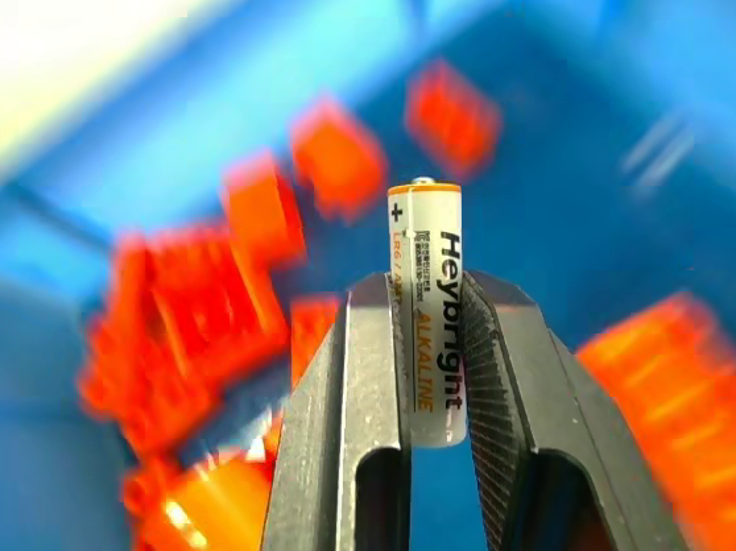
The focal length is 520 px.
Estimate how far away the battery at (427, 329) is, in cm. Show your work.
Real size ≈ 4.8 cm
Endpoints: (424, 181), (430, 447)
Size in pixels = √((430 − 424)² + (447 − 181)²) = 266 px
Distance = focal length × real size / size in pixels = 520 × 4.8 / 266 = 9.4 cm
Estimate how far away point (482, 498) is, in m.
0.074
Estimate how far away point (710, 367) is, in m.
0.127
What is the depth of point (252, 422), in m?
0.166
